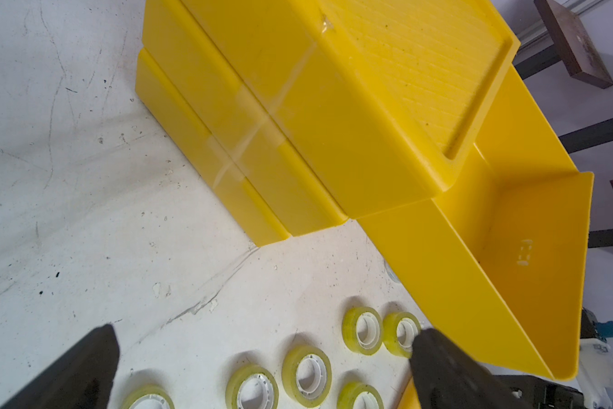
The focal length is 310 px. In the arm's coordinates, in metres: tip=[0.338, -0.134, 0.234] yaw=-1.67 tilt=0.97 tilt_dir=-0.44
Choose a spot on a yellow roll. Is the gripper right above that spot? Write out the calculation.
Yellow roll: pixel (308, 390)
Where the gripper would land: (160, 329)
Error right in the picture ≈ 0.146 m
Error up in the picture ≈ -0.054 m
Picture right, in the arm's axes = (cos(yaw), sin(yaw)) = (cos(-1.67), sin(-1.67)) = (-0.099, -0.995)
Picture up, in the arm's axes = (-sin(yaw), cos(yaw)) = (0.995, -0.099)
Move = error right * picture right + error up * picture up = 0.146 * (-0.099, -0.995) + (-0.054) * (0.995, -0.099) = (-0.068, -0.140) m
Goal = tip + move = (0.338, -0.134) + (-0.068, -0.140) = (0.270, -0.274) m
Distance to move = sqrt((-0.068)^2 + (-0.140)^2) = 0.156 m
Lined up (within 0.02 m)? 0.156 >= 0.02, so no
